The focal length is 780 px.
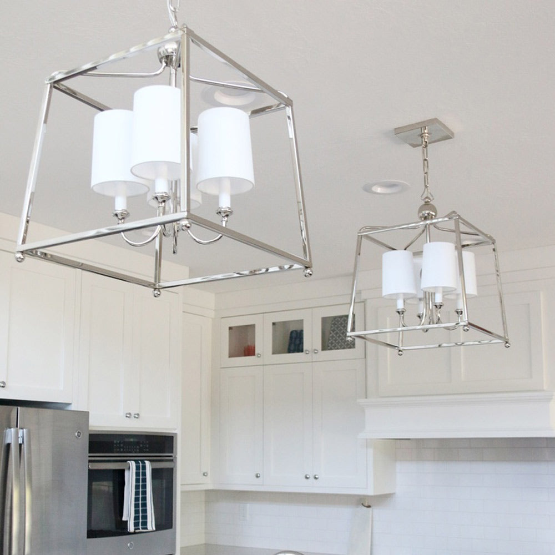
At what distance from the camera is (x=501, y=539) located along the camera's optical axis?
425 centimetres

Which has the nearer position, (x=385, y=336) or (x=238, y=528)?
(x=385, y=336)

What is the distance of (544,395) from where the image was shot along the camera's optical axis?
3.77 metres

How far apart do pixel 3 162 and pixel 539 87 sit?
6.13ft

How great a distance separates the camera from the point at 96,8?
1867 millimetres

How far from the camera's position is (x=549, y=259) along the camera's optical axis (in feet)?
13.2

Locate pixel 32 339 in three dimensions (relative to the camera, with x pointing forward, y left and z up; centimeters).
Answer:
(349, 110, -28)

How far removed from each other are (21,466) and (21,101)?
153 cm

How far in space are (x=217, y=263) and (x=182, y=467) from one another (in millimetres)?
1340

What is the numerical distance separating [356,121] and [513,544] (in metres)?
2.76

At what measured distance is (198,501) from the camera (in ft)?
17.7

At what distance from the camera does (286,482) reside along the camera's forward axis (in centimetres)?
477

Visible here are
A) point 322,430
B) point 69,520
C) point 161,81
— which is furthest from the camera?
point 322,430

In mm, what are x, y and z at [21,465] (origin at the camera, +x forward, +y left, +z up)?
(3139, 1031, -758)

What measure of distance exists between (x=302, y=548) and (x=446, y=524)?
101 centimetres

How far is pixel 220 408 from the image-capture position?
5168mm

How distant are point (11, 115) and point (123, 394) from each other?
73.7 inches

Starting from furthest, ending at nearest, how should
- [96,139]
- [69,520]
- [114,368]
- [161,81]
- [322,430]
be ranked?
[322,430] → [114,368] → [69,520] → [161,81] → [96,139]

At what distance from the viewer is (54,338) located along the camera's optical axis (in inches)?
142

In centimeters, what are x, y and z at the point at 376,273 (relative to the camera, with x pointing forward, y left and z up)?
(461, -58, 2)

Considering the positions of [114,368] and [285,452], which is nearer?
[114,368]

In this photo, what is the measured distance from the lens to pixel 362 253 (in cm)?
424

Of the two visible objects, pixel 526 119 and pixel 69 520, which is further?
pixel 69 520
